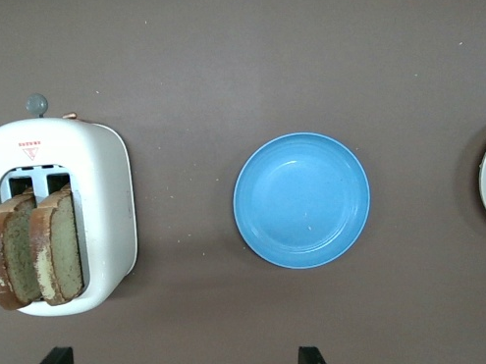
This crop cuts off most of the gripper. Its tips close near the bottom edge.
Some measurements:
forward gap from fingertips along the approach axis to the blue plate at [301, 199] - 406 mm.
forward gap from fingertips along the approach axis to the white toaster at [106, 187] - 275 mm.
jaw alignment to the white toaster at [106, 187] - Left by 109 mm; up by 65 mm.
